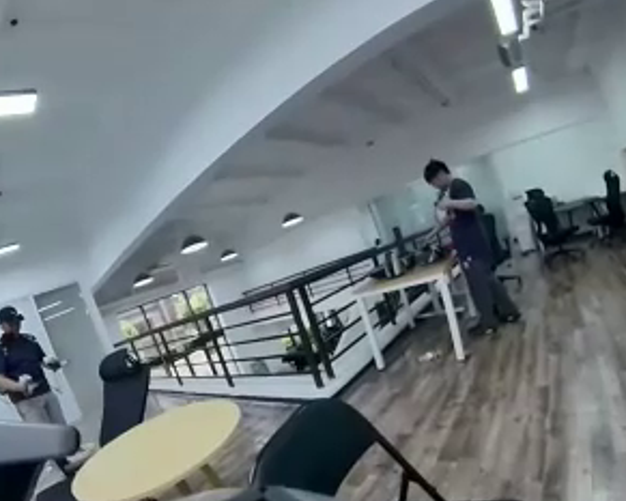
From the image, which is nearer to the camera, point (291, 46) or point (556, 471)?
point (556, 471)

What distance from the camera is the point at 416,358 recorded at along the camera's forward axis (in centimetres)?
273.0

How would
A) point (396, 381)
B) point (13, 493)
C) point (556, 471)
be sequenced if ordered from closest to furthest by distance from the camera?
point (13, 493) < point (556, 471) < point (396, 381)

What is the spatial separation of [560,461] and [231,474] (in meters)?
1.80

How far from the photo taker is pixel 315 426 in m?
0.63

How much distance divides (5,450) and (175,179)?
10.378 feet

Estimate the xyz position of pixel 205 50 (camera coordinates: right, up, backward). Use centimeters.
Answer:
(-79.3, 162.1, -239.6)

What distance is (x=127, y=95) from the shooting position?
3.05 meters

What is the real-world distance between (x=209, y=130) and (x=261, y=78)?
2.121 ft

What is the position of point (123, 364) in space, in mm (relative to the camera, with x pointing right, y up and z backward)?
(-1029, -587, -1491)

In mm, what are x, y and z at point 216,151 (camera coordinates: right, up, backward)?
(-765, 826, -2591)

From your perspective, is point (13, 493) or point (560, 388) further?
point (560, 388)

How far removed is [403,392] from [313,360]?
0.74 m

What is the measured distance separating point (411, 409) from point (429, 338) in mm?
1358

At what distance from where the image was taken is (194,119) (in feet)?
8.70

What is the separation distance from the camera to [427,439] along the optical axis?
150.7 centimetres

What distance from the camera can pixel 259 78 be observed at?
221.1 cm

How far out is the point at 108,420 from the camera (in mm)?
1434

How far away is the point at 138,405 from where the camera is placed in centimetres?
136.4

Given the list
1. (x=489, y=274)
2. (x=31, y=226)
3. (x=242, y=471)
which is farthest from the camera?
(x=31, y=226)

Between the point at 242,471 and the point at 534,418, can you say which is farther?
the point at 242,471

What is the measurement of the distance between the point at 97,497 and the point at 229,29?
2.83 metres

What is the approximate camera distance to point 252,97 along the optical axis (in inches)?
89.79
